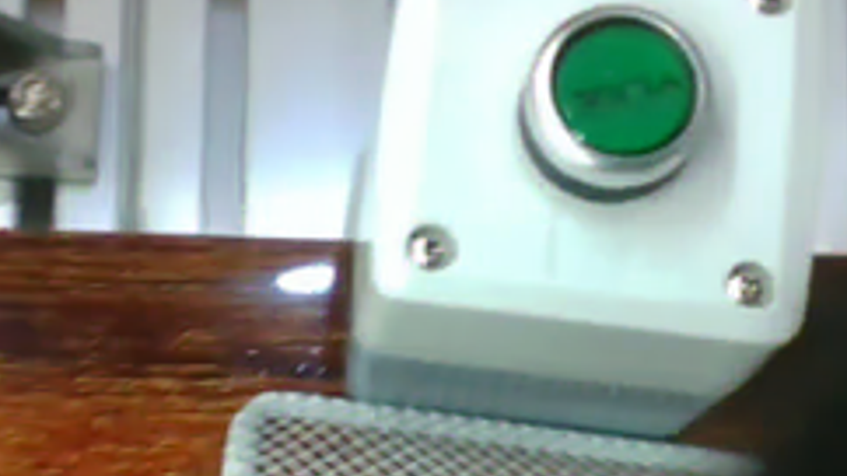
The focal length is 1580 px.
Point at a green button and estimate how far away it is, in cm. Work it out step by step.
Position in the image: (624, 75)
Endpoints: (554, 87), (698, 87)
Apparent size = 698 − 554 = 144 px
Actual size ≈ 2.3 cm
Distance from the camera = focal length × actual size / apparent size = 1580 × 2.3 / 144 = 25.2 cm
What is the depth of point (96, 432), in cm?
32.4
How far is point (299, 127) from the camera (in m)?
0.340
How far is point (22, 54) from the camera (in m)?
0.325
